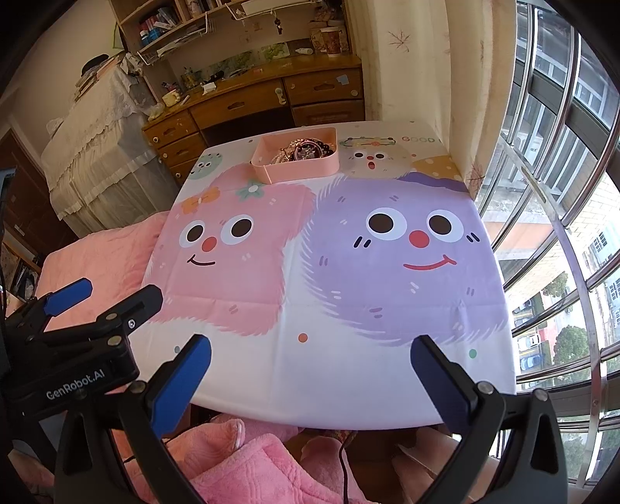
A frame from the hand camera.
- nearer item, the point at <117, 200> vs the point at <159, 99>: the point at <159, 99>
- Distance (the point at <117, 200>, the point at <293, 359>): 1731mm
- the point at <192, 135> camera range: 1005mm
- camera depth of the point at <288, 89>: 822mm
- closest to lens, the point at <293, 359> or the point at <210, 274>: the point at <293, 359>
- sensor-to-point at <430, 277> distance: 307mm
